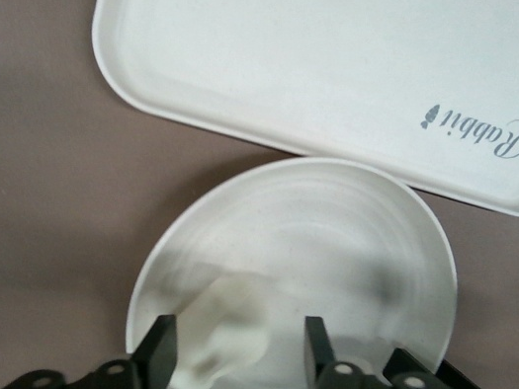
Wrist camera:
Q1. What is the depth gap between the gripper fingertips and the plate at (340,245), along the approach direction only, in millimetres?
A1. The plate at (340,245): 73 millimetres.

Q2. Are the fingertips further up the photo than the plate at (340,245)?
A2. No.

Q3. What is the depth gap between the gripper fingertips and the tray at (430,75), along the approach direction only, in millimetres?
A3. The tray at (430,75): 72 millimetres.

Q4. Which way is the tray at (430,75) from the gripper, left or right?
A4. Confirmed: right.

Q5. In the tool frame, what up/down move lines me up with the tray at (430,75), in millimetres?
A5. The up/down offset of the tray at (430,75) from the tool axis, in the gripper's frame, is 133 millimetres up.

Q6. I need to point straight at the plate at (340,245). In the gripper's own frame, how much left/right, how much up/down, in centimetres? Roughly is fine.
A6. Shift 6 centimetres to the right and 3 centimetres up.

